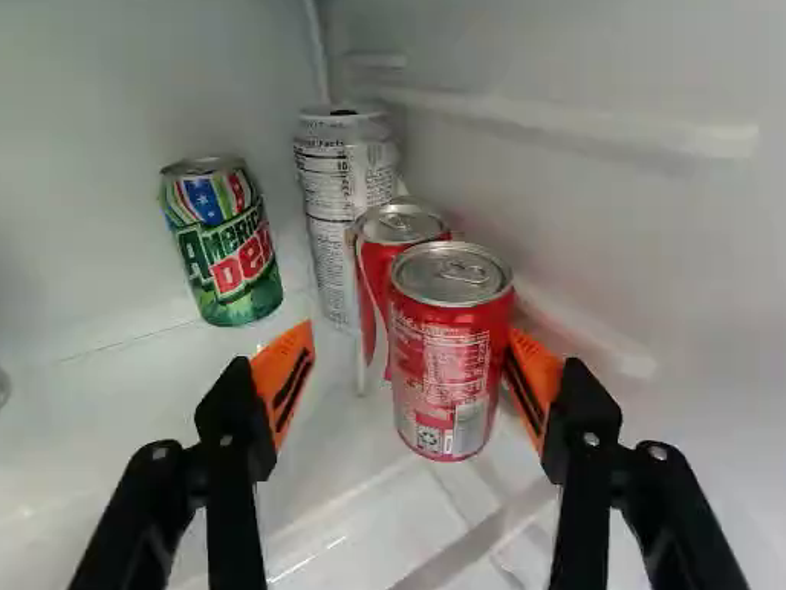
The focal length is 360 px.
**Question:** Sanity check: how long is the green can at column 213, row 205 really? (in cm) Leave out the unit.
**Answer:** 12.4

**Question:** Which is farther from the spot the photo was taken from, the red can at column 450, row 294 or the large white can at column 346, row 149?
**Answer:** large white can

